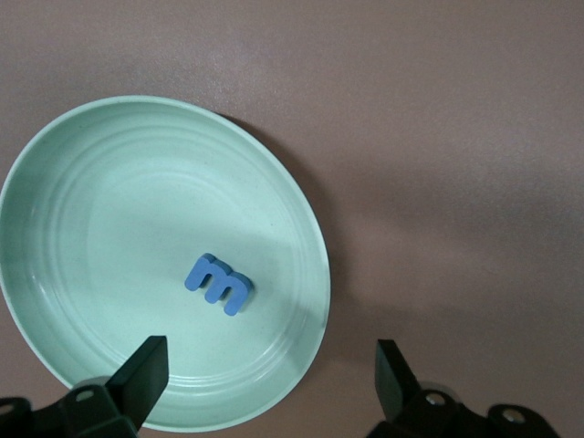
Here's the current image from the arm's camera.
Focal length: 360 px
Q1. Tell me where the blue m-shaped letter is, measured from the fingertips: x, y, z in inches, camera axes x right, y down, z forward.
A1. (-1.3, -1.0, 1.7)

